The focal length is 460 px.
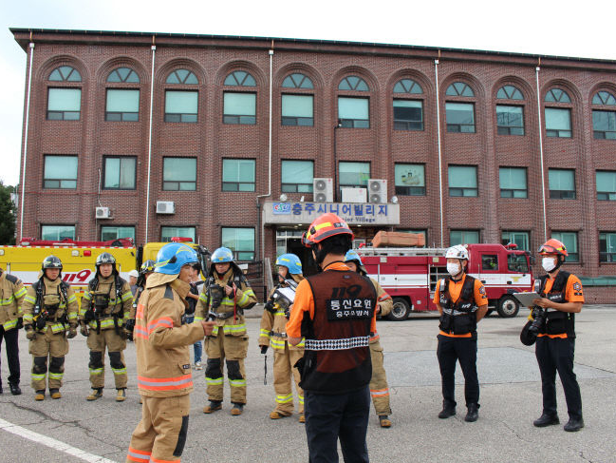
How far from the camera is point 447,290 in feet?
19.5

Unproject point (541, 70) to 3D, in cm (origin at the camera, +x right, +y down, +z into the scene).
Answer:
(1300, -894, 2615)

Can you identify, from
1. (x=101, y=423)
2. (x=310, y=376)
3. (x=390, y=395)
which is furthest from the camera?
(x=390, y=395)

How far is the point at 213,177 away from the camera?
22.7 meters

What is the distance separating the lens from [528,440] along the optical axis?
4897mm

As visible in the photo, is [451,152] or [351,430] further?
[451,152]

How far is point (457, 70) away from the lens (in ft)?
82.9

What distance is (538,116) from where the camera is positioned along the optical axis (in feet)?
84.4

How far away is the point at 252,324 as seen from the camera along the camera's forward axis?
54.8ft

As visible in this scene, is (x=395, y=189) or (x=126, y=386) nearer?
(x=126, y=386)

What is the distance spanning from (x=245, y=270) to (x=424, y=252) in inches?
329

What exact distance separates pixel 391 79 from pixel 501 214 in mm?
9271

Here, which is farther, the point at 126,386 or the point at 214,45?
the point at 214,45

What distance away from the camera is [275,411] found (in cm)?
574

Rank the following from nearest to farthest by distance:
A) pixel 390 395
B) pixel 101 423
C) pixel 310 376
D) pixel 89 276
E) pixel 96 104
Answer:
pixel 310 376 → pixel 101 423 → pixel 390 395 → pixel 89 276 → pixel 96 104

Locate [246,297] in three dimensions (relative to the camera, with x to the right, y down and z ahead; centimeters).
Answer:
(-83, 88, 620)

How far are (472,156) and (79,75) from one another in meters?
20.6

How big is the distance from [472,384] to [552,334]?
109 cm

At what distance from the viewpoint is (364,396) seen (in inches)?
123

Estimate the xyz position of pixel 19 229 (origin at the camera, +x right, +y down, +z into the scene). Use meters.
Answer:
(-13.42, -0.09, 21.37)

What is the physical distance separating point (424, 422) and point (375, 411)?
0.58 m

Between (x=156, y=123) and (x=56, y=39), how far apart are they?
6.27 metres

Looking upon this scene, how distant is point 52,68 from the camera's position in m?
22.7
